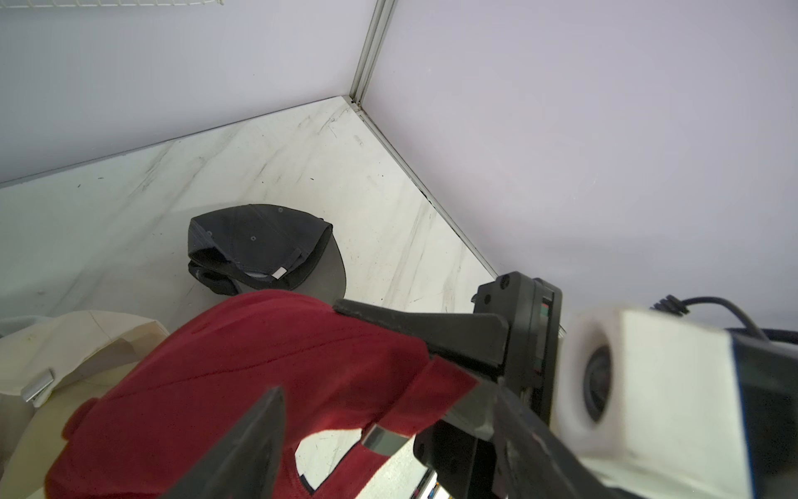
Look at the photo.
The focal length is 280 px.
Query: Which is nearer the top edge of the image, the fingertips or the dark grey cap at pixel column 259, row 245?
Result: The dark grey cap at pixel column 259, row 245
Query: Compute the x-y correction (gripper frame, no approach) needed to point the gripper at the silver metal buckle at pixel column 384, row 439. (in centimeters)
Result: Left 0.4cm, down 3.8cm
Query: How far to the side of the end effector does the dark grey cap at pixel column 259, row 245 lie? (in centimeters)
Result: Left 22.7cm
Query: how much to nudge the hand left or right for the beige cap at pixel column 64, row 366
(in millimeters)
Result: Left 302mm
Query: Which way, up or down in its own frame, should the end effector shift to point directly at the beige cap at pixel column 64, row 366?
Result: Down
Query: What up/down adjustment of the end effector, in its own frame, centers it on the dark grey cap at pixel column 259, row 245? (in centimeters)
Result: Down 12.8cm
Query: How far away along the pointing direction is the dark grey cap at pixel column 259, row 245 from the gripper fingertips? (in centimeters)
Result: Approx. 36.6cm
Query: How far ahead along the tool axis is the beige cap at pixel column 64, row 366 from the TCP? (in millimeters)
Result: Approx. 120mm
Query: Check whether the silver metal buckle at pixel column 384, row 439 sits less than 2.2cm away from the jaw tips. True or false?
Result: False
